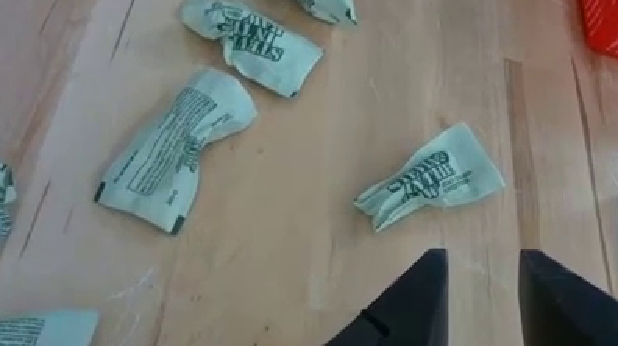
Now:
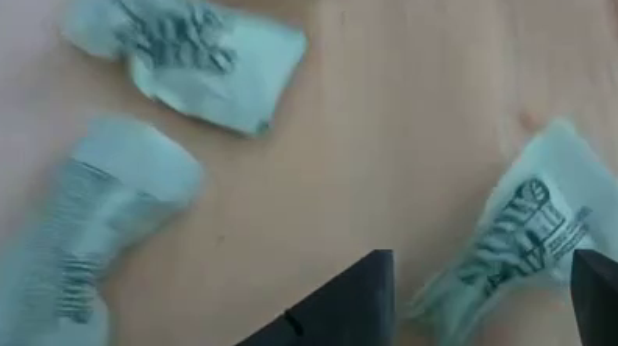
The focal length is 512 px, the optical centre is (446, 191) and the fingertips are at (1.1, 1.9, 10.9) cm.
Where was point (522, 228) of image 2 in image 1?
[428, 171]
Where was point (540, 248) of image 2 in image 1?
[437, 184]
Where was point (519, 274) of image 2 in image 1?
[423, 195]
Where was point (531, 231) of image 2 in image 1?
[433, 174]
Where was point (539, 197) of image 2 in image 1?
[442, 159]
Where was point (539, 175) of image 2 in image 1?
[445, 150]
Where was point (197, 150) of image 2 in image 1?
[255, 100]
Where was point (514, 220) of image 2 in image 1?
[425, 167]
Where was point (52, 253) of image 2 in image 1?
[177, 133]
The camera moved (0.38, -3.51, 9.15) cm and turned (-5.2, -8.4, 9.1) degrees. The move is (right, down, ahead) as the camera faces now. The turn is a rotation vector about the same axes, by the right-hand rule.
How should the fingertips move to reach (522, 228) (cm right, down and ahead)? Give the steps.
Same point in image 1: (428, 171)
Lens distortion: small
With the camera's turn undone = (428, 171) rotated by (5.2, 8.4, -9.1) degrees = (496, 121)
Disparity in y = 121 − 228 = -107 px
Pixels from centre = 121 − 191 = -70 px
Depth = (focal length × move down − pixels from centre × move ahead) / disparity = (512 × (-3.51) − (-70) × 9.15) / (-107) = (-1797.12 − (-640.5)) / (-107) = -1156.62 / (-107) = 10.8 cm
Right of the camera = (x − centre x) × depth / focal length = (522 − 446) × 10.8 / 512 = 1.6 cm
Down from the camera = (y − centre y) × depth / focal length = (228 − 191) × 10.8 / 512 = 0.8 cm
Offset = (right, down, depth) − fingertips = (1.6, 0.8, 10.8) − (1.1, 1.9, 10.9) = (0.5, -1.1, -0.1) cm
Would the fingertips close on that exact spot? maybe
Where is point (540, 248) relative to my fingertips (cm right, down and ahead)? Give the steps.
Same point in image 1: (437, 184)
Lens distortion: small
With the camera's turn undone = (437, 184) rotated by (5.2, 8.4, -9.1) degrees = (508, 133)
Disparity in y = 133 − 248 = -115 px
Pixels from centre = 133 − 191 = -58 px
Depth = (focal length × move down − pixels from centre × move ahead) / disparity = (512 × (-3.51) − (-58) × 9.15) / (-115) = (-1797.12 − (-530.7)) / (-115) = -1266.42 / (-115) = 11.0 cm
Right of the camera = (x − centre x) × depth / focal length = (540 − 446) × 11.0 / 512 = 2.0 cm
Down from the camera = (y − centre y) × depth / focal length = (248 − 191) × 11.0 / 512 = 1.2 cm
Offset = (right, down, depth) − fingertips = (2.0, 1.2, 11.0) − (1.1, 1.9, 10.9) = (0.9, -0.7, 0.1) cm
Would the fingertips close on that exact spot? yes
